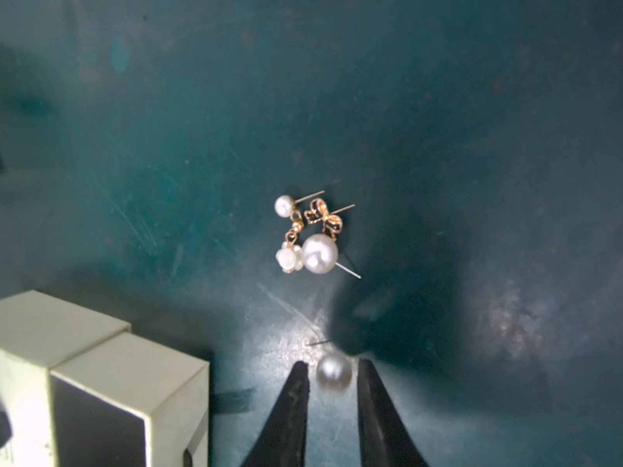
From the current fingertip position, the cream drawer-style jewelry box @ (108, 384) is reached by moving 9 centimetres left, 1 centimetre down and 1 centimetre forward.
Measured from the camera, the single pearl stud is 11 centimetres away.
